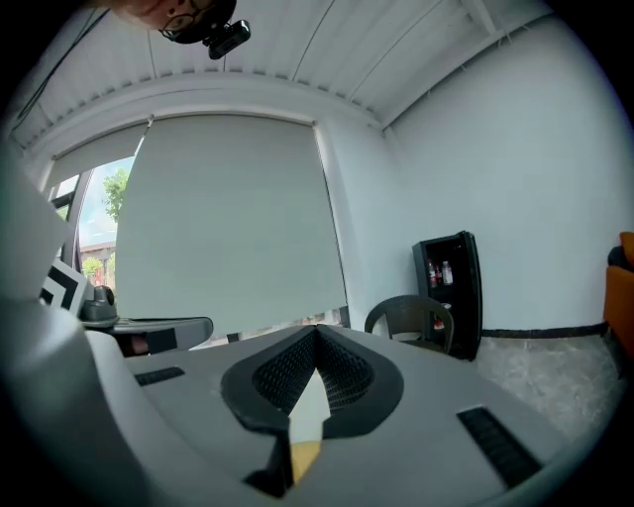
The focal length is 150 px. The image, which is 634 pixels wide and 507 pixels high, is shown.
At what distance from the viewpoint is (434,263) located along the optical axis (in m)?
1.06

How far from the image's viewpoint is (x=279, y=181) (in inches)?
47.31

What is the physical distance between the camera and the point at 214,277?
0.88 metres

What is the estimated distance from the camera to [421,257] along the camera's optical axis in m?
1.09

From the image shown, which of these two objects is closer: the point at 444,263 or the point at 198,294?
the point at 198,294

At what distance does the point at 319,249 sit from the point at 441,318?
102.2cm

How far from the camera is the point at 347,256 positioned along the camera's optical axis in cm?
123.6

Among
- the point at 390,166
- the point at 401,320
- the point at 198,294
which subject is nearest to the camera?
the point at 198,294

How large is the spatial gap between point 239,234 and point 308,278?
618mm

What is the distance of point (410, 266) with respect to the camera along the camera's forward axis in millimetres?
1395

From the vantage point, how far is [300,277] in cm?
113.4

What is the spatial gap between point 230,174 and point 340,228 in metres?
1.02

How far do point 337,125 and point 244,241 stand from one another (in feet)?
5.06

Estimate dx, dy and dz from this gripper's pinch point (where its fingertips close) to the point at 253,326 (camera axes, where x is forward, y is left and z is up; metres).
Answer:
(0.807, 0.426, -0.455)

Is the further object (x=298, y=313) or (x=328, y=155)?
(x=328, y=155)

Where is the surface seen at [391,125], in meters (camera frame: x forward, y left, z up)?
(1.653, -1.092, 1.845)

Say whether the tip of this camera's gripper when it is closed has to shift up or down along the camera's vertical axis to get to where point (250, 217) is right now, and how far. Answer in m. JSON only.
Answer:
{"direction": "up", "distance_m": 0.311}

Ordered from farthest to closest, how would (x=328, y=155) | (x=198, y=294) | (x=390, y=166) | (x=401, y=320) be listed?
(x=390, y=166)
(x=328, y=155)
(x=401, y=320)
(x=198, y=294)

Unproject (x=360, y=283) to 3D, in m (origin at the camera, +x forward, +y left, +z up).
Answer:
(1.117, -0.335, -0.247)

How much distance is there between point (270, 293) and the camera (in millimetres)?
1019

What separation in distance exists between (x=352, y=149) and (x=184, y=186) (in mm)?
1554

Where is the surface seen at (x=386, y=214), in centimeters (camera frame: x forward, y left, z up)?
(137.1, -69.0, 36.9)

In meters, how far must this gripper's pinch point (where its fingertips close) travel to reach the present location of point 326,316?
1.38

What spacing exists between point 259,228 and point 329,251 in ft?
1.99

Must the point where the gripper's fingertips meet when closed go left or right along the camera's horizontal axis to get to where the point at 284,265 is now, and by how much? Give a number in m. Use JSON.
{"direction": "left", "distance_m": 0.232}

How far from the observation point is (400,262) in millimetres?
1334

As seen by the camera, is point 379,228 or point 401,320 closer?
point 401,320
